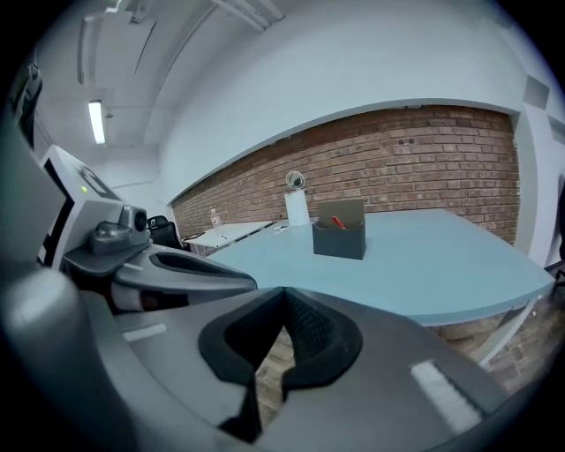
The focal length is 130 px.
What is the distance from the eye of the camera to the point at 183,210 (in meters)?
2.482

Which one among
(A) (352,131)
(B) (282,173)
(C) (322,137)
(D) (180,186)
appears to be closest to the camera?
(A) (352,131)

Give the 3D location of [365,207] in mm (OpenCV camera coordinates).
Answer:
(535, -113, 803)

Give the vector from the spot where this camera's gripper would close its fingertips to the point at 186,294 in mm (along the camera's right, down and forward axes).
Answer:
(-56, -8, -38)

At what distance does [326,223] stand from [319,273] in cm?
17.7

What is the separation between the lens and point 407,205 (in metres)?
0.656

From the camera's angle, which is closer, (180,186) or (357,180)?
(357,180)

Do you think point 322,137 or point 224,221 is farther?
point 224,221

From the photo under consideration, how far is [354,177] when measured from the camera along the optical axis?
0.792 m

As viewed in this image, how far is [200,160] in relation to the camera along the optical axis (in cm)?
144.6

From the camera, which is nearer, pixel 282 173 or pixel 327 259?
pixel 327 259

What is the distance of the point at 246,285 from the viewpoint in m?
0.106

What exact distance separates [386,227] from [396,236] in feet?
0.367

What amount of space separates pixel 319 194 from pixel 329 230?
62.3 centimetres

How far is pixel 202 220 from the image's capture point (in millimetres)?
2043

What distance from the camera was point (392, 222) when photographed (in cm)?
53.5

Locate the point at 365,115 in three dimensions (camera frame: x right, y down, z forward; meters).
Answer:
(0.520, -0.696, 0.631)

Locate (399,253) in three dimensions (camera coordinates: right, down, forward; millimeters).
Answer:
(323, 84, 302)

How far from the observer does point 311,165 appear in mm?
918

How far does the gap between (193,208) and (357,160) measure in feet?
8.317

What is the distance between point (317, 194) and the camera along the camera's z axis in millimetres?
955

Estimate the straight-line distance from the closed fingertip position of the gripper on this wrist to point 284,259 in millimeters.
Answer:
337

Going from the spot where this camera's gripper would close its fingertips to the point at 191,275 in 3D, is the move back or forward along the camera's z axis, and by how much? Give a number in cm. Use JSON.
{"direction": "back", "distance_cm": 2.7}

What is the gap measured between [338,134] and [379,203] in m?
0.529

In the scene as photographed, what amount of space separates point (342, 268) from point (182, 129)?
2779 millimetres

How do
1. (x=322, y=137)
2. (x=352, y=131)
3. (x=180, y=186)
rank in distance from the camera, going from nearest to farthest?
(x=352, y=131) → (x=322, y=137) → (x=180, y=186)

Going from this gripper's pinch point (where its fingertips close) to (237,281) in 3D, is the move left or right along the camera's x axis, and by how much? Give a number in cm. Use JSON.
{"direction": "left", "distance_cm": 3.2}
